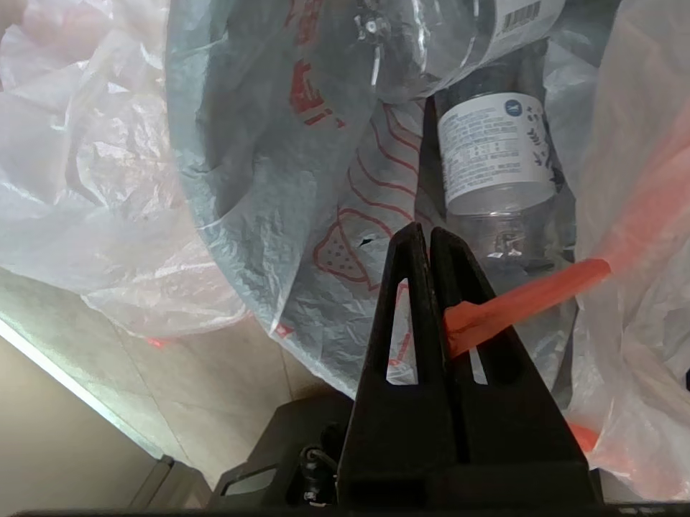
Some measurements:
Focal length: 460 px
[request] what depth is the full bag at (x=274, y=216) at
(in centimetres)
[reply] 19.6 cm
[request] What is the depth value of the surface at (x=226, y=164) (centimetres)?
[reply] 17.0 cm
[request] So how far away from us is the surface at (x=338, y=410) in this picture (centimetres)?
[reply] 62.4 cm
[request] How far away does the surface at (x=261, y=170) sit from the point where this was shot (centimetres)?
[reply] 18.7 cm
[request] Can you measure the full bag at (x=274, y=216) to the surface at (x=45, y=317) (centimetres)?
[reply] 80.0 cm
